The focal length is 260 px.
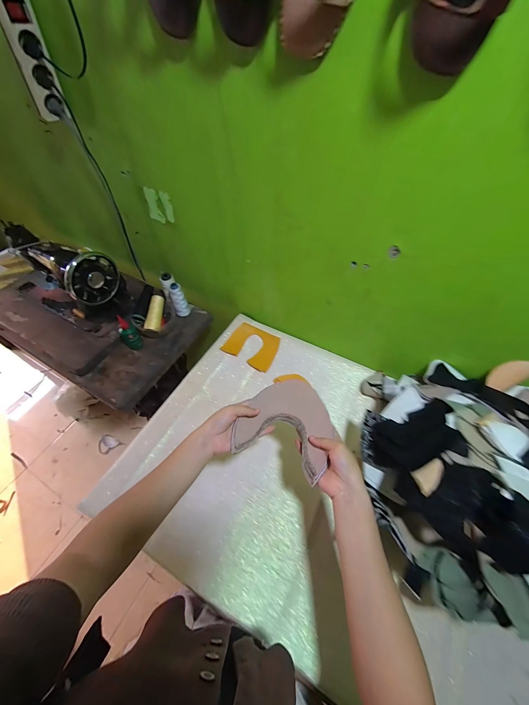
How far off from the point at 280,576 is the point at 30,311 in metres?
0.979

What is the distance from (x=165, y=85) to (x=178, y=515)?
81.1 centimetres

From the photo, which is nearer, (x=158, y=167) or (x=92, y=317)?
(x=158, y=167)

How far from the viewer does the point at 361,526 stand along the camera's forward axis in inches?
13.42

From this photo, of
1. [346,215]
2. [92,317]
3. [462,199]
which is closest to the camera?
[462,199]

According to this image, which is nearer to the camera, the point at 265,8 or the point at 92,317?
the point at 265,8

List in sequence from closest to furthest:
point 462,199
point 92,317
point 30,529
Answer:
point 462,199 < point 92,317 < point 30,529

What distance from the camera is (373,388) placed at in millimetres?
643

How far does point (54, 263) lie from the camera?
71.2 cm

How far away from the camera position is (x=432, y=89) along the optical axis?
12.26 inches

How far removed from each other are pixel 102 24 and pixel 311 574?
3.315 feet

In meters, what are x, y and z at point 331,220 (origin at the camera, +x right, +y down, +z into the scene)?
(0.127, -0.249, 0.494)

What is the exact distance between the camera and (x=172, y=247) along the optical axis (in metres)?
0.792

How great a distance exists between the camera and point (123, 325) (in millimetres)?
716

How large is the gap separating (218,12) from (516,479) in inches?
28.89

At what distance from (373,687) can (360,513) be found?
0.494 feet

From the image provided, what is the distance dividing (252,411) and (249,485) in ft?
0.707

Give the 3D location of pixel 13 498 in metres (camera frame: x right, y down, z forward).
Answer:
(-1.132, 0.658, 1.181)

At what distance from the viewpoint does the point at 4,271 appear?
95.6 centimetres

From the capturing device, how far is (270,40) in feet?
1.150

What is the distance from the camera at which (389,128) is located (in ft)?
1.183

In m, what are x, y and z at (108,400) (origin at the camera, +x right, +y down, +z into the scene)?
(-0.403, 0.125, 0.675)
